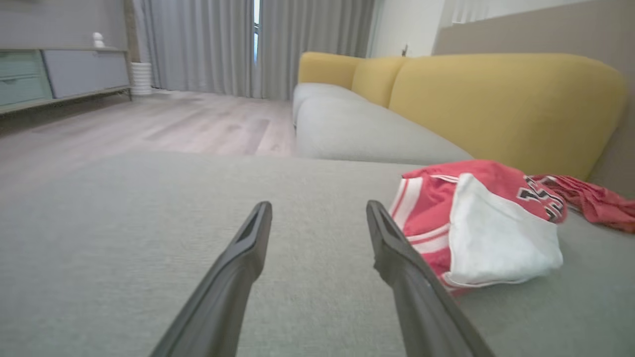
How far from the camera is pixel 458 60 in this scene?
1020mm

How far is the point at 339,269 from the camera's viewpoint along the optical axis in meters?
0.227

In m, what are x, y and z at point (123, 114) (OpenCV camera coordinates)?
(-1.600, -0.615, 1.952)

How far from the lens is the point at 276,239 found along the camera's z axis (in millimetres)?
250

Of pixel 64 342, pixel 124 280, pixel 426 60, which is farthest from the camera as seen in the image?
pixel 426 60

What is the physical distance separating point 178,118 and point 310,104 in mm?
1367

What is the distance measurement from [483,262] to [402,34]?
258.5 cm

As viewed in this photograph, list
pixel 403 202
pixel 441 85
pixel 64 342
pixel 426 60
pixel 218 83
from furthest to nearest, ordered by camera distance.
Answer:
pixel 218 83 > pixel 426 60 > pixel 441 85 > pixel 403 202 > pixel 64 342

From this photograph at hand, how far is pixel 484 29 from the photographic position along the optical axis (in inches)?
48.24

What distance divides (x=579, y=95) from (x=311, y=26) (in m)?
3.289

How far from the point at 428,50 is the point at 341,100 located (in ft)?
3.157

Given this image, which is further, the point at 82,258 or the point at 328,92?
the point at 328,92

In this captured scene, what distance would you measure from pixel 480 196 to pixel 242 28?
3.736 m

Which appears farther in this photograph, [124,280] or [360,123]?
[360,123]

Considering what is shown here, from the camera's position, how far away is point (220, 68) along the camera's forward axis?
3293 mm

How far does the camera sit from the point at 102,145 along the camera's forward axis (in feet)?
4.505

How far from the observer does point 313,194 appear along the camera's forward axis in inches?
13.33

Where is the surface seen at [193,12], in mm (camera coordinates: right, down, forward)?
(-1560, -2237, 2981)

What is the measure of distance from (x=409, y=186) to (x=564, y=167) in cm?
76.1

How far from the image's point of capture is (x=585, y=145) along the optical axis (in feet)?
2.172

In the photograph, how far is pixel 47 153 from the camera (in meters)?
1.192

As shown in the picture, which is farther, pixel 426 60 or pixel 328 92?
pixel 328 92

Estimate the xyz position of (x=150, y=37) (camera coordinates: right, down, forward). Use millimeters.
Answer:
(-2158, -1970, 3041)
